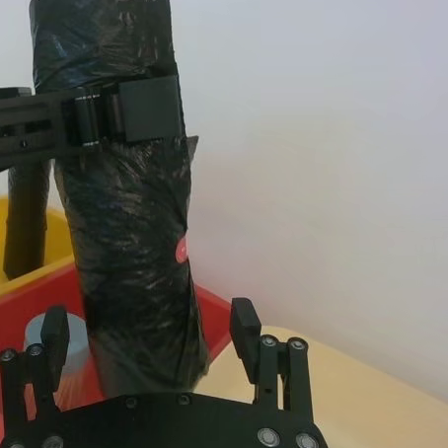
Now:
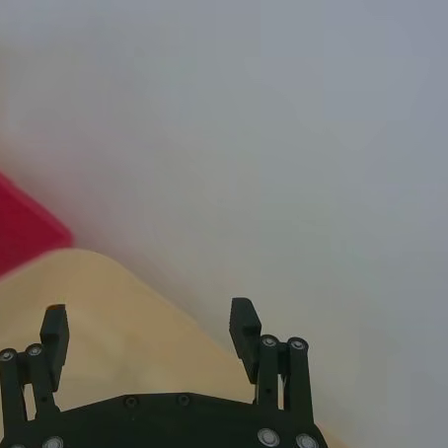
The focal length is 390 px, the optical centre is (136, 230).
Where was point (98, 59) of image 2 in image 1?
[238, 157]
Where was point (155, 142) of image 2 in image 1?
[310, 219]
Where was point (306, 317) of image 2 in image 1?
out of view
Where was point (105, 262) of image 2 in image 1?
hidden
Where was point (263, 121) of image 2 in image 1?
[435, 178]
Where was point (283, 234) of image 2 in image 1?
out of view
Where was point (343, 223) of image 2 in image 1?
out of view
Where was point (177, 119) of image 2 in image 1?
[332, 194]
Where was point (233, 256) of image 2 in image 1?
[427, 319]
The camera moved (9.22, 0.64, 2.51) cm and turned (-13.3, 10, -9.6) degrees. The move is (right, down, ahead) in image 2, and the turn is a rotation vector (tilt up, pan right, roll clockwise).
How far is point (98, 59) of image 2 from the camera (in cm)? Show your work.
In image 1: (238, 157)
Lens distortion: small
With the camera's turn undone = (238, 157) rotated by (13.3, -10, 9.6) degrees = (191, 75)
Disparity in x = 191 - 98 = 93 px
Pixels from centre = 191 - 136 = 55 px
Depth = (focal length * move right - pixels from centre * move ahead) / disparity = (390 * 9.22 - 55 * 2.51) / 93 = (3595.8 - 138.05) / 93 = 3457.75 / 93 = 37.2 cm
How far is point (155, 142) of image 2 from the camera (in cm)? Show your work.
In image 1: (310, 219)
Lens distortion: small
With the camera's turn undone = (310, 219) rotated by (13.3, -10, 9.6) degrees = (244, 153)
Disparity in x = 244 - 155 = 89 px
Pixels from centre = 244 - 136 = 108 px
Depth = (focal length * move right - pixels from centre * move ahead) / disparity = (390 * 9.22 - 108 * 2.51) / 89 = (3595.8 - 271.08) / 89 = 3324.72 / 89 = 37.4 cm
